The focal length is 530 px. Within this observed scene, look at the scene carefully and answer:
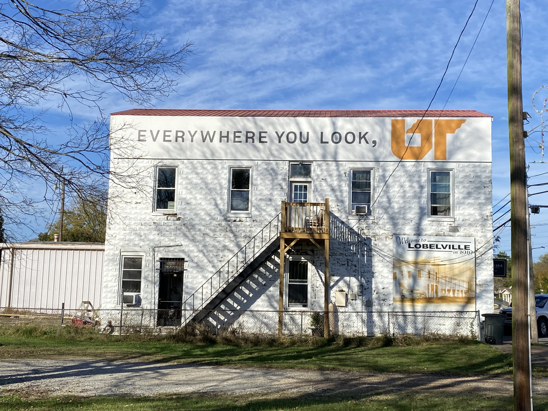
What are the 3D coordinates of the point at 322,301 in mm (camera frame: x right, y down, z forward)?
(1785, 3505, 19517)

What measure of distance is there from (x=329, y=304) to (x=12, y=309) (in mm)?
14015

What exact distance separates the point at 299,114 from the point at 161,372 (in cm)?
1245

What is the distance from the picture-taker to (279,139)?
20499 millimetres

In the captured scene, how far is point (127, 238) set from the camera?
20.4 m

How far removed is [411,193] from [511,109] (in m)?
11.4

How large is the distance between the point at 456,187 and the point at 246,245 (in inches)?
321

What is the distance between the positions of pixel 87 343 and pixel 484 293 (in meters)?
14.1

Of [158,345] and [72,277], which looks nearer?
[158,345]

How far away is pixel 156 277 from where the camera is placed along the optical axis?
66.1 ft

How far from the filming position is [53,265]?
23.6 metres

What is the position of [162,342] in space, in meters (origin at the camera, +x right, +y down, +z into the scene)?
(-3.75, 4.60, 17.86)

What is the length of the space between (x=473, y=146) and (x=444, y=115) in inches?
65.3

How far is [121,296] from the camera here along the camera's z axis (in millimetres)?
20140

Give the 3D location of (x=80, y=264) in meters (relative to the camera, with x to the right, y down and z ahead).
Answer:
(-8.60, 2.64, 23.62)

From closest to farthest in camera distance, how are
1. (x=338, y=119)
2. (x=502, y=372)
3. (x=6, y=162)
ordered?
(x=6, y=162)
(x=502, y=372)
(x=338, y=119)

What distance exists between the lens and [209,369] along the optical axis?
1353 centimetres

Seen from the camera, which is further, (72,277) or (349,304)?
(72,277)

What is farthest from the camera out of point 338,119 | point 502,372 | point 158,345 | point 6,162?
point 338,119

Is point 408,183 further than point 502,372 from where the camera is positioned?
Yes

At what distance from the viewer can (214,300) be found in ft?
62.4

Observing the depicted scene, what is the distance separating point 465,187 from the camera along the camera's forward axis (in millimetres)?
19892

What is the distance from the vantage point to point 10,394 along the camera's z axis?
10.1 meters
